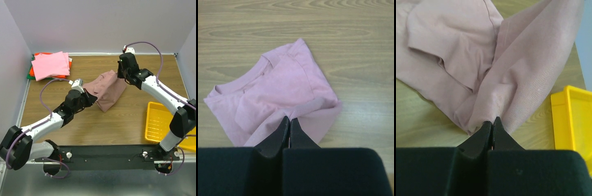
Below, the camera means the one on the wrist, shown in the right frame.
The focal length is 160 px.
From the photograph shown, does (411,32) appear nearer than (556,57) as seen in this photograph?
No

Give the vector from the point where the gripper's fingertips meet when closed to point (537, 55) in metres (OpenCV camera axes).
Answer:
(0.046, -0.065, 0.018)

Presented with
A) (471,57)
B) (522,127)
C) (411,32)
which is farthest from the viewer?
(522,127)

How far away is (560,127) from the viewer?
16.66 inches

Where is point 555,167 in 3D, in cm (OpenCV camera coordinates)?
(1.2, 1.3, 3.0)

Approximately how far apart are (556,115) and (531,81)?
0.317 meters

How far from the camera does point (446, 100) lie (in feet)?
0.868

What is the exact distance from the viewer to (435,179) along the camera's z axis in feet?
0.098

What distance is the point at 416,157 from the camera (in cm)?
3.3

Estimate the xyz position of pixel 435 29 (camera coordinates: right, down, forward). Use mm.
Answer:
(-94, -110, 263)

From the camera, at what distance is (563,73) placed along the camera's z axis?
54.1 centimetres

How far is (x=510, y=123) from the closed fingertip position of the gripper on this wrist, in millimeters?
20

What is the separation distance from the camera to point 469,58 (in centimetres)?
29.2

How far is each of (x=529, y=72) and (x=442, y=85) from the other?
0.159m

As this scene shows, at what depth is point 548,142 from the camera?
1.393 ft

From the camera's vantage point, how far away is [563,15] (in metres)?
0.170

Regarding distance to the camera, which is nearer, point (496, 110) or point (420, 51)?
point (496, 110)

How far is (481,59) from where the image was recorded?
11.95 inches

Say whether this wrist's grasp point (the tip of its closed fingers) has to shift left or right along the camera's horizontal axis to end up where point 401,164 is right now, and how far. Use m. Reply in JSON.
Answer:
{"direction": "left", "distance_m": 0.018}

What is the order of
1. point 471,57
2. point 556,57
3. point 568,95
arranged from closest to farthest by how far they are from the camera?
point 556,57 → point 471,57 → point 568,95

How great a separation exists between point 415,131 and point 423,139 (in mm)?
16

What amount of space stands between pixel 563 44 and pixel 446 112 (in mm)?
195

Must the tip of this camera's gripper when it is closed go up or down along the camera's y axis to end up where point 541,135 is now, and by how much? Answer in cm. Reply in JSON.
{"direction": "down", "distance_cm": 7.7}

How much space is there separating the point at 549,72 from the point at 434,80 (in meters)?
0.180

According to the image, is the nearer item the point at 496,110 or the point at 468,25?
the point at 496,110

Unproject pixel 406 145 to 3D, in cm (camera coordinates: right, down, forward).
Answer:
(-12.0, 6.6, 22.0)

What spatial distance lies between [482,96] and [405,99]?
0.138 m
